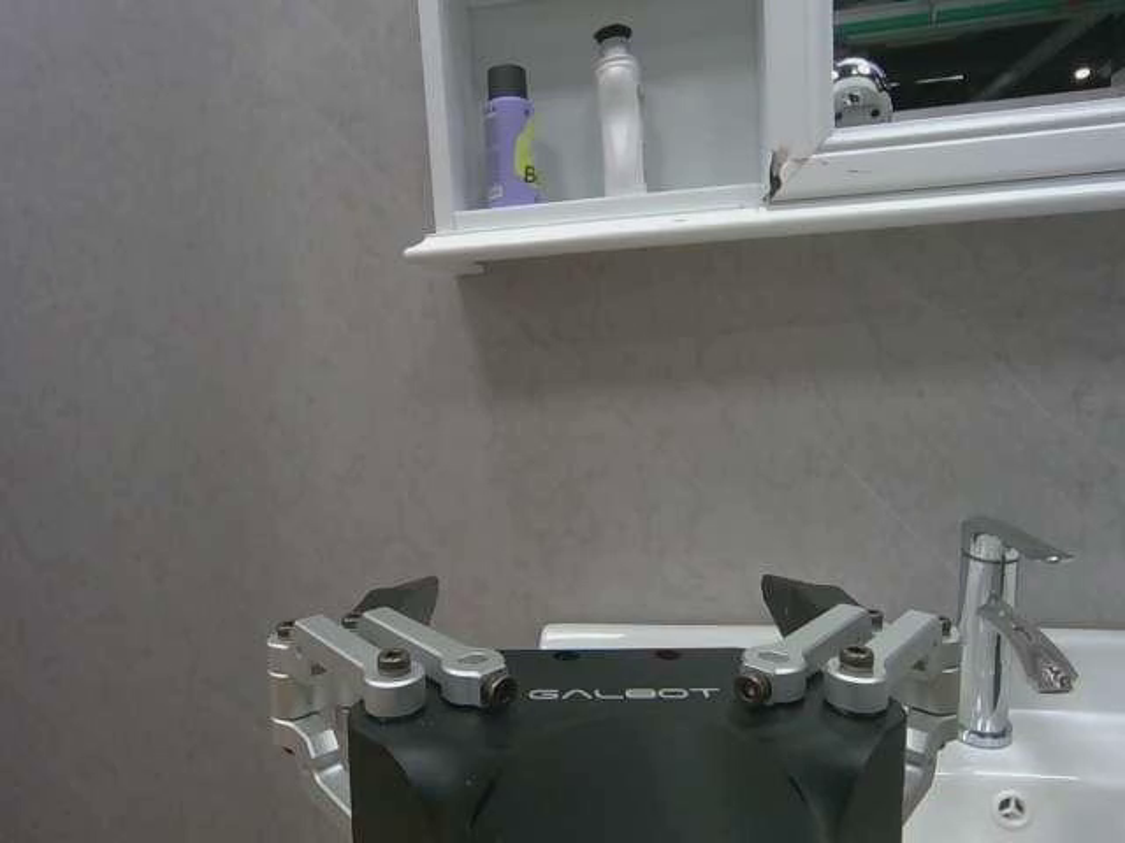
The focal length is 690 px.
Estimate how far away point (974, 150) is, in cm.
50.0
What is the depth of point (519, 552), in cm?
71.9
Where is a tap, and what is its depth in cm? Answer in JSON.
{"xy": [994, 631], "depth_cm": 55.0}
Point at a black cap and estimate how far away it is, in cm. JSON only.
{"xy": [505, 78], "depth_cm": 58.6}
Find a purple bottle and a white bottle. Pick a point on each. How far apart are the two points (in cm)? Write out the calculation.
Purple bottle: pixel (510, 115), depth: about 58.7 cm
White bottle: pixel (616, 69), depth: about 58.4 cm
Offset across the image: about 9.8 cm
Depth offset = 58.7 - 58.4 = 0.3 cm
Straight-line distance = sqrt(offset across the image^2 + depth offset^2) = sqrt(9.8^2 + 0.3^2) = 9.8 cm
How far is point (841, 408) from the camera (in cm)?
63.8
